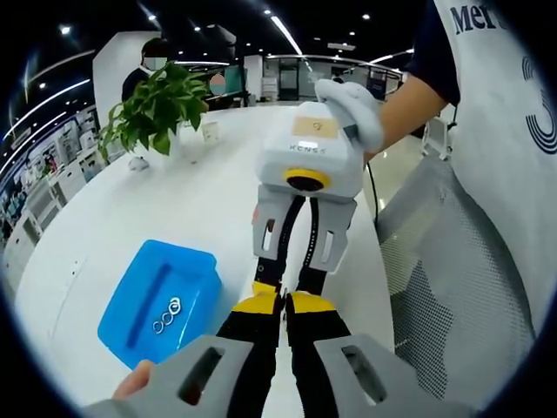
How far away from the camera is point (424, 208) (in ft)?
0.747

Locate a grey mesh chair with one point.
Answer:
(435, 297)

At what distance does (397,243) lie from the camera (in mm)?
270

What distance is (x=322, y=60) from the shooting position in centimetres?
449.5

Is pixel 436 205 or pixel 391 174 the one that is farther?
pixel 391 174

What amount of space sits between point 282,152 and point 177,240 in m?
0.274

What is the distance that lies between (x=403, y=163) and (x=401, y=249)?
3.011 meters

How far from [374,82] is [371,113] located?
6336 millimetres

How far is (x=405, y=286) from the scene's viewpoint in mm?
217

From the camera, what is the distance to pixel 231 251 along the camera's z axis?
0.888 ft

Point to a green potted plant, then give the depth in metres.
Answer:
(155,108), 0.325 metres

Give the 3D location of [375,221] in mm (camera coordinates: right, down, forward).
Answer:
(177, 21, 319)

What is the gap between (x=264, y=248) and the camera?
0.159 meters

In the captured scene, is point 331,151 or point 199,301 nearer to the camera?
point 331,151

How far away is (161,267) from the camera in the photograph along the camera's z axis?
22.9cm

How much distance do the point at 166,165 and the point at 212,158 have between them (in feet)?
0.589

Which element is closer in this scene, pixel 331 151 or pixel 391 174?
pixel 331 151

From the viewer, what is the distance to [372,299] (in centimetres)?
20.0

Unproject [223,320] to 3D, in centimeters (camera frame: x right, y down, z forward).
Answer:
(-7.1, 13.2, 18.6)
